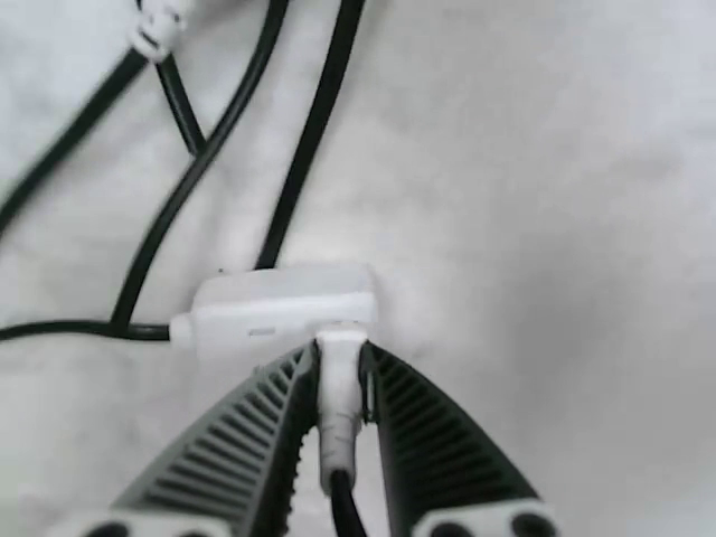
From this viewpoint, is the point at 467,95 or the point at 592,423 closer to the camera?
the point at 467,95

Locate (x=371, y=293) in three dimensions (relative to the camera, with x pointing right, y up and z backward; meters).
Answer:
(0.006, -0.008, -0.142)

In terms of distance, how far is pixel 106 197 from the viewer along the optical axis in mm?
131

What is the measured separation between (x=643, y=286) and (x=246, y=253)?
12.0 centimetres

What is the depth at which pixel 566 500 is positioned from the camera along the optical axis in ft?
0.693

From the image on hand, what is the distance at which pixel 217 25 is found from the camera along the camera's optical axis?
11.4 centimetres

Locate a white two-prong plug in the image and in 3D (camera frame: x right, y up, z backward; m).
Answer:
[338,386], at (-0.003, -0.030, -0.124)

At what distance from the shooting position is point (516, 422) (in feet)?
0.594

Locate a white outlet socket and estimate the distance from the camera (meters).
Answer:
(280, 308), 0.138 meters

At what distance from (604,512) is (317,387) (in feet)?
0.567

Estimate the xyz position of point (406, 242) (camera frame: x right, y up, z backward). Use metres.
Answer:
(0.016, 0.006, -0.142)

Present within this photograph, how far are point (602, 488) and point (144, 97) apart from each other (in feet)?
0.723

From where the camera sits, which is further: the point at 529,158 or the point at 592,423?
the point at 592,423

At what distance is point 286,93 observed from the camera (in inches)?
4.75

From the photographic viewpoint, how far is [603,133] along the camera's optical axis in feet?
0.426

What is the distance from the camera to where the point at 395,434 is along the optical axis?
0.329ft

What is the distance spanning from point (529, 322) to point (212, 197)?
102 millimetres

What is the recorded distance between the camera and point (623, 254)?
14.8cm
